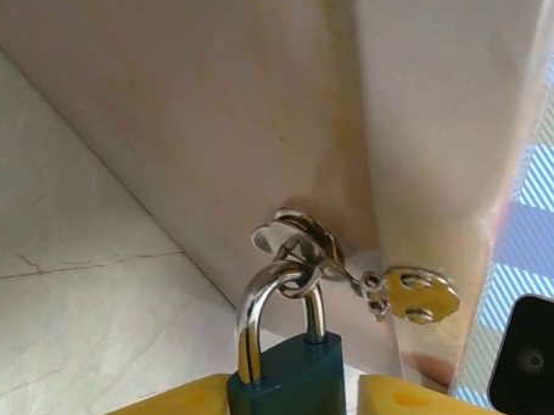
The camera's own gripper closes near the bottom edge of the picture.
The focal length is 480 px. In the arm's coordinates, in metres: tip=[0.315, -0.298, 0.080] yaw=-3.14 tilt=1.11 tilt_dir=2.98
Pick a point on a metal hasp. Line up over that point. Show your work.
Metal hasp: at (418, 293)
Spot straight below the gripper: (299, 399)
Error right in the image: about 0.013 m
Error up in the image: about 0.023 m
Image right, in the arm's axes = (cos(yaw), sin(yaw)) = (cos(-3.14), sin(-3.14)) = (-1.000, -0.002)
Image up, in the arm's axes = (-sin(yaw), cos(yaw)) = (0.002, -1.000)
Move = error right * image right + error up * image up = 0.013 * (-1.000, -0.002) + 0.023 * (0.002, -1.000) = (-0.013, -0.023) m
New position = tip + move = (0.315, -0.298) + (-0.013, -0.023) = (0.302, -0.321) m
Distance to move = sqrt((-0.013)^2 + (-0.023)^2) = 0.026 m
Already lined up (within 0.02 m)? 0.026 >= 0.02, so no
